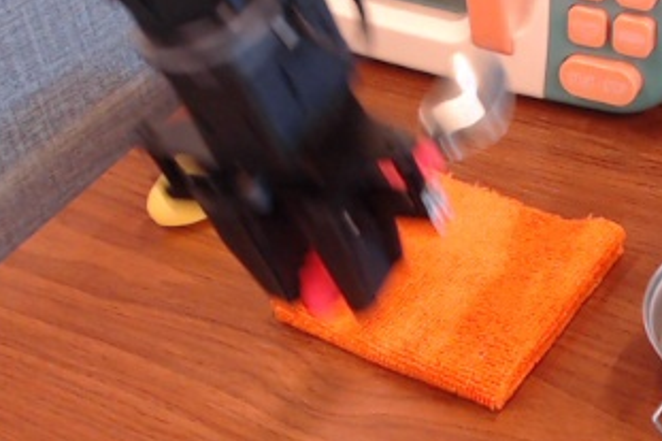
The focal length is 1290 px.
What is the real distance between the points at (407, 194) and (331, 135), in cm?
3.0
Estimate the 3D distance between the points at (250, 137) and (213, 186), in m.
0.041
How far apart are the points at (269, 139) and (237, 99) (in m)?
0.015
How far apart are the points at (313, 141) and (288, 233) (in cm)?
5.1
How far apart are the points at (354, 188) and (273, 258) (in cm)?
5.3
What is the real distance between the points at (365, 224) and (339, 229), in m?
0.010
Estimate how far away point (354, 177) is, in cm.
38.5
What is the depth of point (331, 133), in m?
0.384
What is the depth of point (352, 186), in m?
0.383
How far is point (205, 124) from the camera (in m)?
0.375
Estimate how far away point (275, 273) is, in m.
0.424
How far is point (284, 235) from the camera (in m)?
0.425
